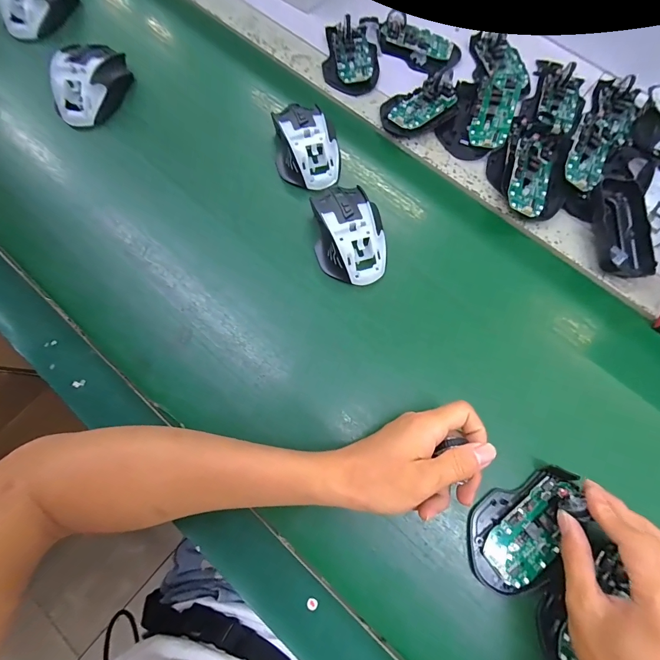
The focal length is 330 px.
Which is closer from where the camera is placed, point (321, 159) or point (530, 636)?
point (530, 636)

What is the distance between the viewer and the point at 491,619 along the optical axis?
269mm

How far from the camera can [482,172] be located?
0.403 m

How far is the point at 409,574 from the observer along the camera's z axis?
277 millimetres

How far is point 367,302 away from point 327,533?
8.62 inches

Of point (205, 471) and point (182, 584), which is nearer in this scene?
point (205, 471)

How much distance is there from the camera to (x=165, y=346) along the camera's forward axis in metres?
0.331

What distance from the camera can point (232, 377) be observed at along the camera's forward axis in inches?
12.74

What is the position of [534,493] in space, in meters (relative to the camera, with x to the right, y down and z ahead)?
(0.176, 0.141, 0.288)

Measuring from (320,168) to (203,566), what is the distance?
19.77 inches

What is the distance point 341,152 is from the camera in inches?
15.64

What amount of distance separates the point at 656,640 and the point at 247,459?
271 millimetres

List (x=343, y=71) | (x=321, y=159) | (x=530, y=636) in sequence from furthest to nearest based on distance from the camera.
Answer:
(x=343, y=71), (x=321, y=159), (x=530, y=636)

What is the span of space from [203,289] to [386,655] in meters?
0.355

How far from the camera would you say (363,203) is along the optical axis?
0.349 m

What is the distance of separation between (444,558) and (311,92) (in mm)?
533

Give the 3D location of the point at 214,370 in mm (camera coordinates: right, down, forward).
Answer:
(-113, 40, 326)

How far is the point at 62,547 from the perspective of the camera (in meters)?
0.746

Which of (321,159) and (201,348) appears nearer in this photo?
(201,348)

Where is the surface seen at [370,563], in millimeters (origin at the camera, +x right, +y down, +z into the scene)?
(34, 195, 279)

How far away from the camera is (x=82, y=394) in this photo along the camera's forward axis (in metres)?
0.315

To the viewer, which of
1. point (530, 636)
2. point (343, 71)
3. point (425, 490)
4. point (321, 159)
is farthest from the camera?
point (343, 71)

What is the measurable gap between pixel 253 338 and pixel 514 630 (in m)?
0.331
